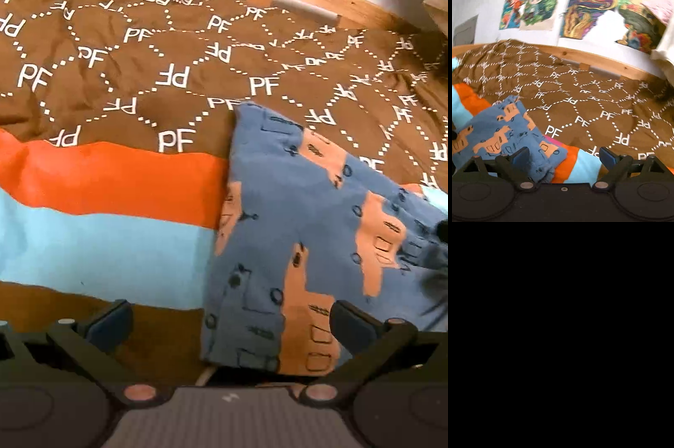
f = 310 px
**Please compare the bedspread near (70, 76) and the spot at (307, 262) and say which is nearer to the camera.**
the spot at (307, 262)

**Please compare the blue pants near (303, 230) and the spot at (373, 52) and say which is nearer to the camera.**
the blue pants near (303, 230)

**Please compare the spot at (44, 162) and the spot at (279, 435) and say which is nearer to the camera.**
the spot at (279, 435)

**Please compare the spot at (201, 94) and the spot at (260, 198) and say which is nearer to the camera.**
the spot at (260, 198)

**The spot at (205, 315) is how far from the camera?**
~17.4 centimetres

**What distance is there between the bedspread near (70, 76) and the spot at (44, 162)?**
~10.0 centimetres

